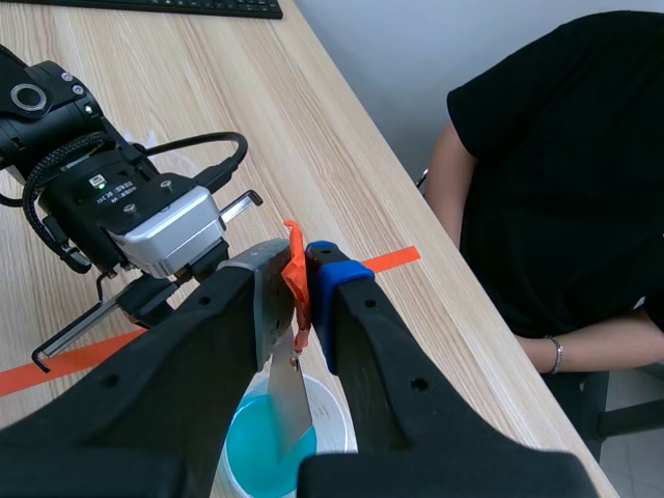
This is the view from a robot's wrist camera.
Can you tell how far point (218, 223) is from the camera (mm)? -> 197 mm
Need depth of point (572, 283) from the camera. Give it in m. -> 0.638 m
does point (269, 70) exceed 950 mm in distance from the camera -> No
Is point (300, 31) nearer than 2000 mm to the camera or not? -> Yes
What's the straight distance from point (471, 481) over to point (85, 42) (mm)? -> 684 mm
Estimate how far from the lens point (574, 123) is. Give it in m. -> 0.597 m
